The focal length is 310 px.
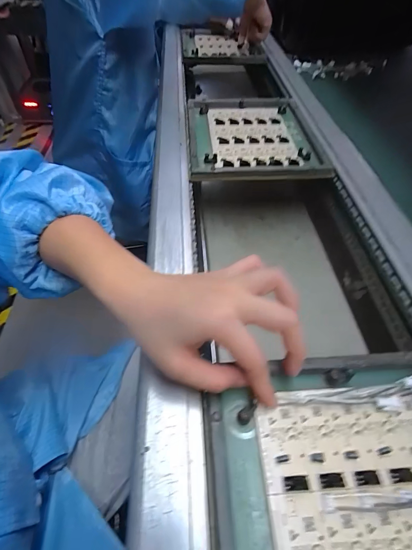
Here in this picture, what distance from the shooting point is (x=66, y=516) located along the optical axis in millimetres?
339

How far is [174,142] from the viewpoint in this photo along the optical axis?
1.610 feet

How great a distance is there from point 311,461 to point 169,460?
9.8 centimetres

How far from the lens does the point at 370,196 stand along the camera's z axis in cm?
42.2

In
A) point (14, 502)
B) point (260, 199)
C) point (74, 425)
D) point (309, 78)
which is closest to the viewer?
point (14, 502)

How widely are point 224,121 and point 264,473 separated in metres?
0.516

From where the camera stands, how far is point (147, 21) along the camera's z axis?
2.037 ft

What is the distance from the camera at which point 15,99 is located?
1.866 m

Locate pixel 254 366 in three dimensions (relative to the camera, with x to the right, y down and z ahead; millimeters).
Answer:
(33, 63, 211)

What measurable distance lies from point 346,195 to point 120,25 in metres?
0.605

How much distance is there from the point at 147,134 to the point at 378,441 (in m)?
0.819

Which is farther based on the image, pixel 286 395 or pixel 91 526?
pixel 91 526

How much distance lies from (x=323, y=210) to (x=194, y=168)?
21.5 cm

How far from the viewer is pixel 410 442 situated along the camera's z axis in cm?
22.0

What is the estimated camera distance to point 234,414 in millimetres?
230

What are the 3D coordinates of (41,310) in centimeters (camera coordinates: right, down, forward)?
(-62.6, 13.4, 116.0)

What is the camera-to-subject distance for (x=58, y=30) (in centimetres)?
67.9

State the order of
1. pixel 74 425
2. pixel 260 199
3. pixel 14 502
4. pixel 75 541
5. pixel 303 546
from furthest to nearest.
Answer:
pixel 260 199 > pixel 74 425 > pixel 75 541 > pixel 14 502 > pixel 303 546

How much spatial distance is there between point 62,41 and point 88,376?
2.422ft

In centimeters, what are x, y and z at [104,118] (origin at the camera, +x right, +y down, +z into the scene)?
(-25.8, -39.9, 77.9)

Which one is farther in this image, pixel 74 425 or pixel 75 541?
pixel 74 425

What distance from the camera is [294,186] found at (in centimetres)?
53.0

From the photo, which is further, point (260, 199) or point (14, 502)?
point (260, 199)
